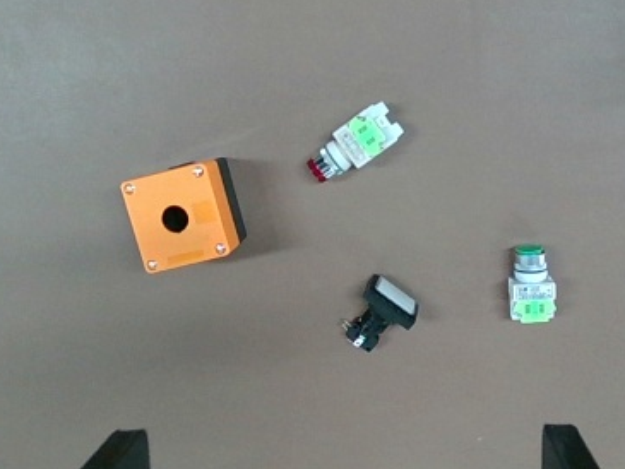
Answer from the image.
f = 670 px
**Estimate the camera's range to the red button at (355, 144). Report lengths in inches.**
21.6 in from the camera.

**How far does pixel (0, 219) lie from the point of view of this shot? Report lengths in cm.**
62.9 cm, roughly.

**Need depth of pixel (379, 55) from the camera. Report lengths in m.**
Estimated at 0.555 m.

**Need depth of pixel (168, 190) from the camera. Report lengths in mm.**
Its depth is about 539 mm.

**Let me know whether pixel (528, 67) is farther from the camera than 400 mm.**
yes

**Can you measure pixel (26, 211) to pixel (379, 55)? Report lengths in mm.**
~344 mm

